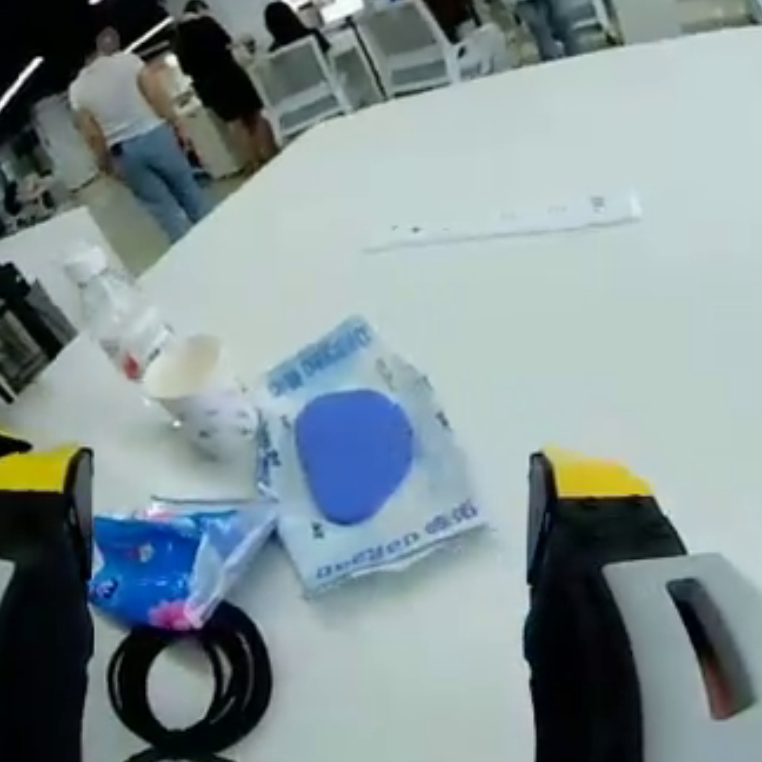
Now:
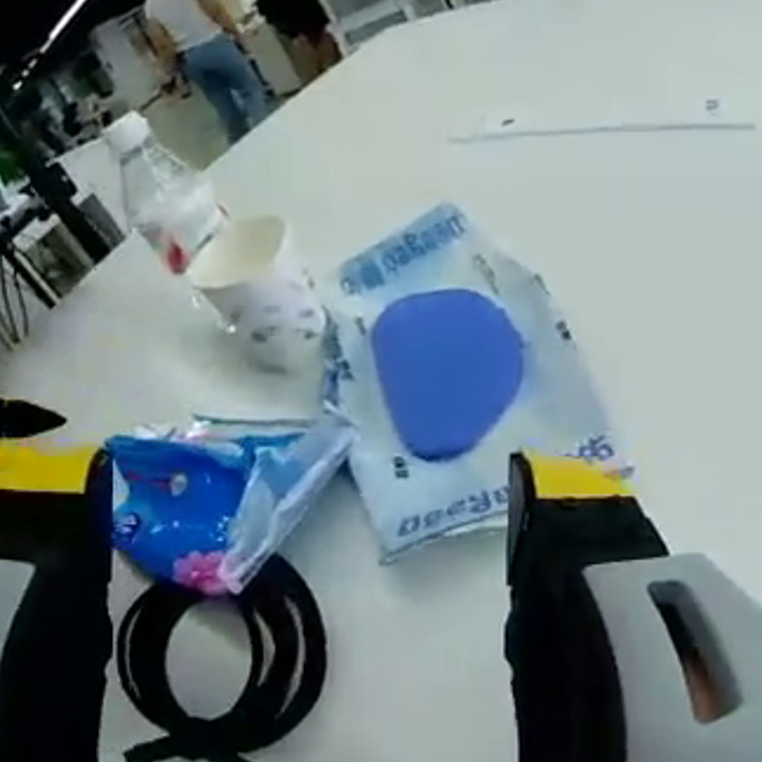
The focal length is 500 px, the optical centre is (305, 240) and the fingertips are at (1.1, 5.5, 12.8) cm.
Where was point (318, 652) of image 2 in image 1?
[264, 671]
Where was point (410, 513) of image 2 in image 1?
[325, 563]
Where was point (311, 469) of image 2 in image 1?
[249, 535]
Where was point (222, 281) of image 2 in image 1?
[173, 393]
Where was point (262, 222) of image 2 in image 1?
[202, 340]
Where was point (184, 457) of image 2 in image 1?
[150, 531]
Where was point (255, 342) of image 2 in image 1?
[200, 438]
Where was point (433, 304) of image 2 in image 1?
[343, 401]
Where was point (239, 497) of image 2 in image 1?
[194, 557]
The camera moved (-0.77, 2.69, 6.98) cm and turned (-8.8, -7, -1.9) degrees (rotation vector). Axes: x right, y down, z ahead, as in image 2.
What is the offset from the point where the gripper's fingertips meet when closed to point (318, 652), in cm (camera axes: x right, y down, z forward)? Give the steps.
Match in image 1: (264, 671)
Lens distortion: too large to triangulate
Depth by eye ≈ 14.5 cm
Right of the camera ≈ 0.5 cm
Down from the camera ≈ 16.0 cm
Offset = (right, down, depth) - fingertips = (0.5, 16.0, 14.5) - (1.1, 5.5, 12.8) = (-0.6, 10.5, 1.7) cm
Between the fingers? no
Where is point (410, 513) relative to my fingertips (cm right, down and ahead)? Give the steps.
Match in image 1: (325, 563)
Lens distortion: too large to triangulate
Depth by eye ≈ 17.9 cm
Right of the camera ≈ 4.3 cm
Down from the camera ≈ 11.2 cm
Offset = (right, down, depth) - fingertips = (4.3, 11.2, 17.9) - (1.1, 5.5, 12.8) = (3.2, 5.7, 5.1) cm
Between the fingers? no
